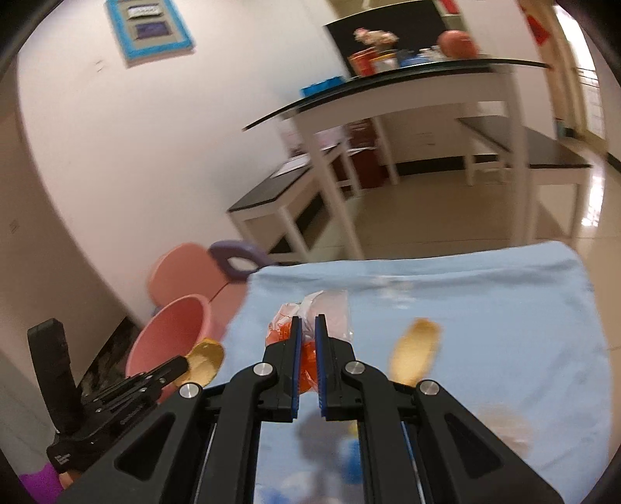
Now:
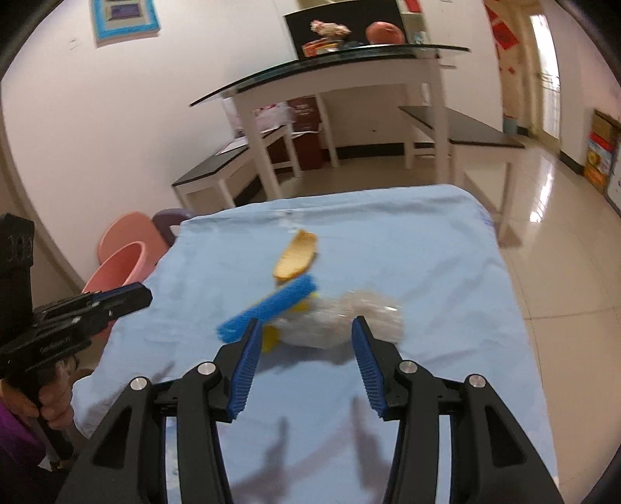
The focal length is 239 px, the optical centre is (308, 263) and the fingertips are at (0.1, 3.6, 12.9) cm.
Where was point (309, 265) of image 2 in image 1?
[430, 361]
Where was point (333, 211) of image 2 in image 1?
[446, 282]
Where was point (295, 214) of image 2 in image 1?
[402, 283]
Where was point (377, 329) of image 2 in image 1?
[515, 448]
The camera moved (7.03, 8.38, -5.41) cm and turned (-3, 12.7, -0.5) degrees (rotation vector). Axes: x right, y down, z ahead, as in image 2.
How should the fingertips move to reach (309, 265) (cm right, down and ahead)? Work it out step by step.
In image 1: (430, 361)
Lens distortion: too large to triangulate
Estimated depth: about 27.9 cm
Right of the camera = (x - centre x) * depth / focal length = (309 - 308) * 27.9 / 239 = 0.1 cm
Down from the camera = (y - centre y) * depth / focal length = (265 - 263) * 27.9 / 239 = 0.2 cm
From the fingertips = (right, down, depth) - fingertips = (0.1, 0.2, 27.9) - (0.1, 3.6, 12.9) = (0.0, -3.4, 15.0) cm
Between the fingers? no
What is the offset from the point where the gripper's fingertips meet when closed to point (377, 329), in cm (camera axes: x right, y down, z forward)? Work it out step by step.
In image 1: (515, 448)
Lens distortion: too large to triangulate
Estimated depth: about 17.0 cm
Right of the camera: about 5.2 cm
Down from the camera: about 5.0 cm
From the fingertips = (right, down, depth) - fingertips = (5.2, 5.0, 17.0) - (0.1, 3.6, 12.9) = (5.1, 1.4, 4.1) cm
Between the fingers? no
